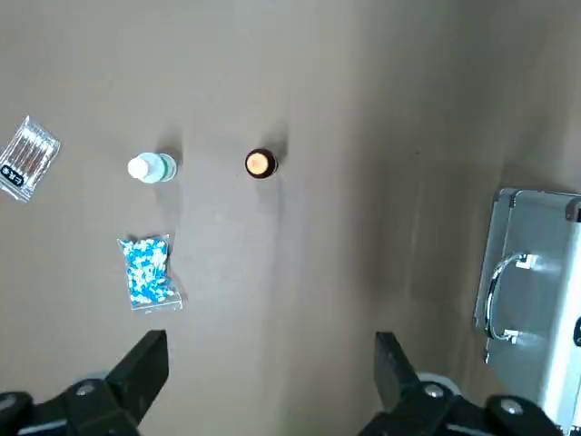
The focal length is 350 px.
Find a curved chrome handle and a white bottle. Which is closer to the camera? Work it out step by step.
Curved chrome handle: at (509, 335), depth ≈ 42.4 cm
White bottle: at (150, 167), depth ≈ 50.6 cm
Comparison: 42.4 < 50.6
Closer: curved chrome handle
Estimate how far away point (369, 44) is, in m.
0.553
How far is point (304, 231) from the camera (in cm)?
60.3
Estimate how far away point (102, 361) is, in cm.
64.9
